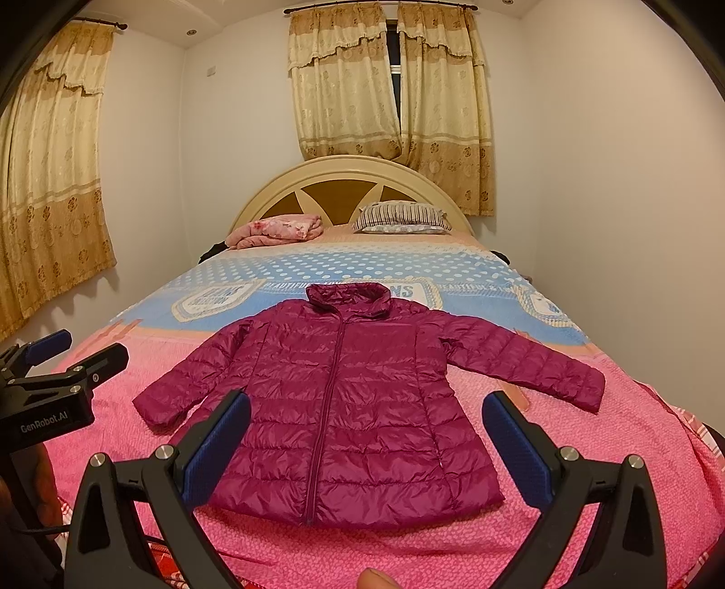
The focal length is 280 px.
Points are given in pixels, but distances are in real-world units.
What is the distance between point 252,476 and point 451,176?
2219 millimetres

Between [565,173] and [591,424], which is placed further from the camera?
[565,173]

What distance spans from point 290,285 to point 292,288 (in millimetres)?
26

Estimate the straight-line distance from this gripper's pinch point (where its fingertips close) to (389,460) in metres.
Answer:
0.246

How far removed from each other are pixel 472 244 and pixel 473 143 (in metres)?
1.011

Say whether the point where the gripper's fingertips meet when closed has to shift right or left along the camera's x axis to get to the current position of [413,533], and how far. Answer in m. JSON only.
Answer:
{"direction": "right", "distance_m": 0.056}

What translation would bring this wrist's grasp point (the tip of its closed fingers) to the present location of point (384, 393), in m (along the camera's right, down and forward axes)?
(0.029, 0.098, 0.301)

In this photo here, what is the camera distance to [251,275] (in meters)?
1.037

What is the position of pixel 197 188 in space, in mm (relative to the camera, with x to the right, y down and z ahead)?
(-1507, -1083, 2003)

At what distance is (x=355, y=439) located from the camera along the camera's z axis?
34.9 centimetres

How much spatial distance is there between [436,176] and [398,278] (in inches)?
56.53

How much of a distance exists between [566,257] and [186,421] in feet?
6.989

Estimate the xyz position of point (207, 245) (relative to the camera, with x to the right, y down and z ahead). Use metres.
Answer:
(-1.433, -0.573, 2.206)

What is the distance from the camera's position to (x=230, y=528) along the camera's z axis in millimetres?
235

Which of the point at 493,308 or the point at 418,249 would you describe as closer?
the point at 493,308

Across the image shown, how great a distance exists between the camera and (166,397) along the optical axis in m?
0.413

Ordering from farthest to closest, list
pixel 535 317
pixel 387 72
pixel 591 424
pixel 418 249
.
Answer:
1. pixel 387 72
2. pixel 418 249
3. pixel 535 317
4. pixel 591 424

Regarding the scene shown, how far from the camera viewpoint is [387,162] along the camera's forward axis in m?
1.810

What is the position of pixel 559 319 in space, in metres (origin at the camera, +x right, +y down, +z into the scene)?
(0.551, 0.031, 0.651)

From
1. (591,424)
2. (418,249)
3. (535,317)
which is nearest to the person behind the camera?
(591,424)

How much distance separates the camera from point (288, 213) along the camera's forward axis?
79.45 inches

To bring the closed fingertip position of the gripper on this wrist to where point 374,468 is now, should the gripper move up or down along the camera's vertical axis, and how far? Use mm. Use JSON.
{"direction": "down", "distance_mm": 162}

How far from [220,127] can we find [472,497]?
8.984ft

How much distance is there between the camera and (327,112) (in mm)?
1763

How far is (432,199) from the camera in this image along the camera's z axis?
1.872 m

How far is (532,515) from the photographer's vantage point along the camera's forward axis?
0.228 m

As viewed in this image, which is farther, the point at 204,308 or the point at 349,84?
the point at 349,84
